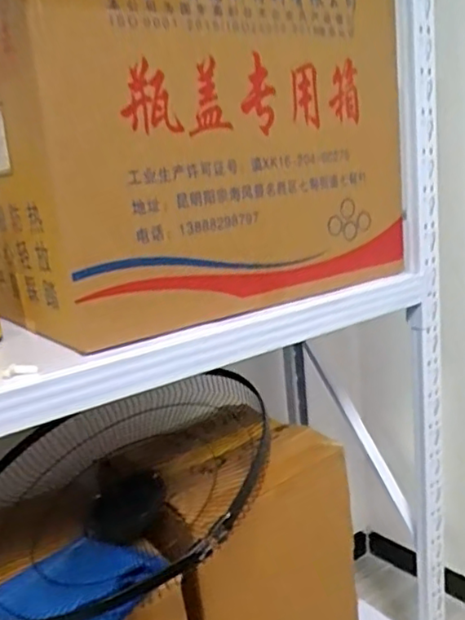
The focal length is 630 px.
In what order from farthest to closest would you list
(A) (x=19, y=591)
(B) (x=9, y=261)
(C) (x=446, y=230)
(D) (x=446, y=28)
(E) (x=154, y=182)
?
(C) (x=446, y=230), (D) (x=446, y=28), (B) (x=9, y=261), (A) (x=19, y=591), (E) (x=154, y=182)

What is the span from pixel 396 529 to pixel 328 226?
46.99 inches

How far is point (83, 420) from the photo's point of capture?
1083mm

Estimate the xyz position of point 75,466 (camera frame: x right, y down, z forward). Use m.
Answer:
(-0.279, 0.279, 1.119)

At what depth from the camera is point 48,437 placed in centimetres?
108.8

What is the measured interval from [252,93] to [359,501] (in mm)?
1310

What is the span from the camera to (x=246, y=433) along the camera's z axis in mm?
1080

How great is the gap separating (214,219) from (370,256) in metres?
0.307

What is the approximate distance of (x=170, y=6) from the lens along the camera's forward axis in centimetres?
74.8

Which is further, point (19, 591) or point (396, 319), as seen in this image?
point (396, 319)

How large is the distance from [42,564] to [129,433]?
289mm

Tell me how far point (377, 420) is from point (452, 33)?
96.4 cm

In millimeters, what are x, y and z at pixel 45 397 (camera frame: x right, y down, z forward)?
(-206, 97, 698)

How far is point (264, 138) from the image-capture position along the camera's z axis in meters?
0.862

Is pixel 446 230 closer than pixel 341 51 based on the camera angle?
No

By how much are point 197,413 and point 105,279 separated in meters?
0.439

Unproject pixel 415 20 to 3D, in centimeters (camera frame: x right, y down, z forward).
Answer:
(28.3, -44.5, 98.3)

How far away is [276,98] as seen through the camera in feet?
2.790

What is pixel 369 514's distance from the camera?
1.789 meters

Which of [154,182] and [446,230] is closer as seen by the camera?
[154,182]

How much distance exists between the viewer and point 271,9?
0.840 m

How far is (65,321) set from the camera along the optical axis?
0.808 metres

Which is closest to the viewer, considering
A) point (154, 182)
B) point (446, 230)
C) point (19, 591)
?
point (154, 182)
